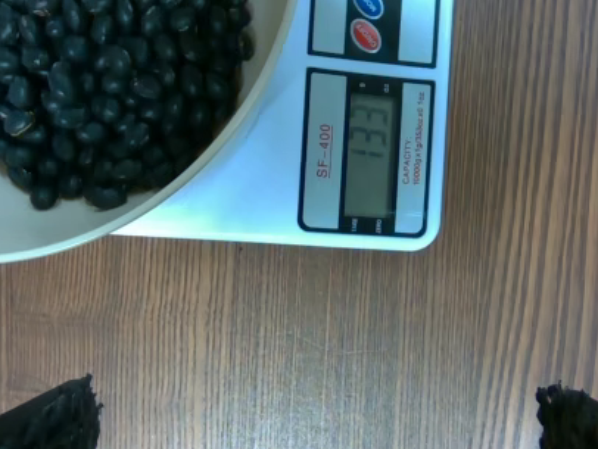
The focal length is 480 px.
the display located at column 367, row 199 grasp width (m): 0.020
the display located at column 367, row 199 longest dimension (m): 0.051
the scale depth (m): 0.200
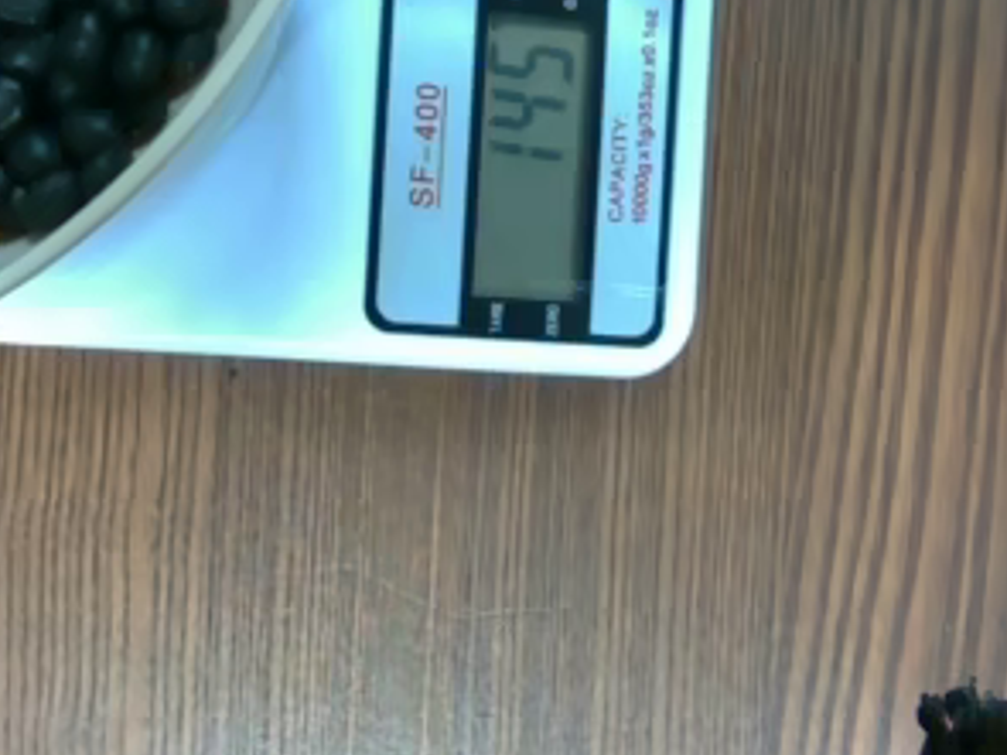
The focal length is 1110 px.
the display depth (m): 0.202
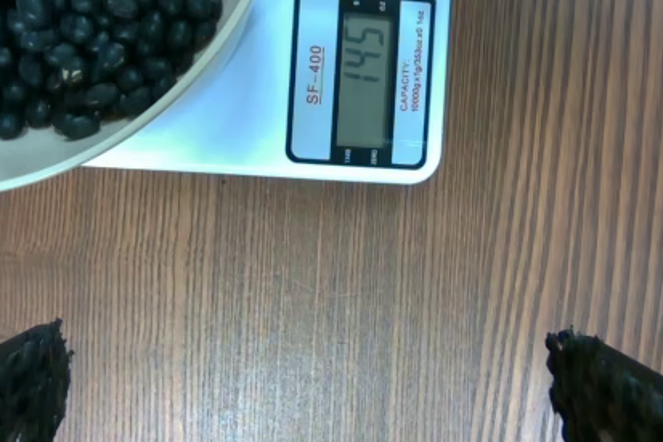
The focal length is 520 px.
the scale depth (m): 0.199
